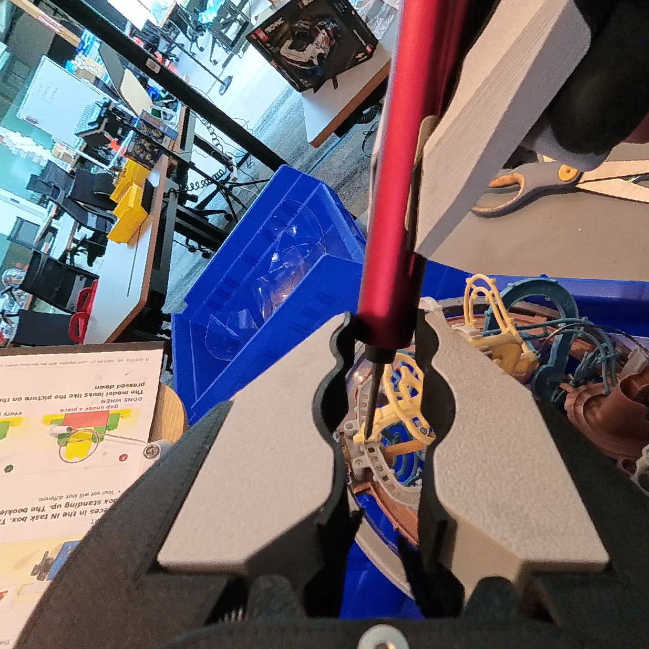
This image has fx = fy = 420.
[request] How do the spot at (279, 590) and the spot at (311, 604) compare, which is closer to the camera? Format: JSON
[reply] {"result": "spot at (279, 590)"}
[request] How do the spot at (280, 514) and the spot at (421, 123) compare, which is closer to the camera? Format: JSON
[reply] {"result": "spot at (280, 514)"}
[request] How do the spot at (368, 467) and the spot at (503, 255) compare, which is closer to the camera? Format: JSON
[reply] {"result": "spot at (368, 467)"}
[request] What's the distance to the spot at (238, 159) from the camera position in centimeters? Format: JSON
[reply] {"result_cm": 397.6}
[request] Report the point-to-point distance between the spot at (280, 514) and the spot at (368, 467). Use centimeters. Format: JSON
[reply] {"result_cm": 14.5}
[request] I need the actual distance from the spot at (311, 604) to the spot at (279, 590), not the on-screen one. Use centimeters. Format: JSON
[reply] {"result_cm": 23.3}
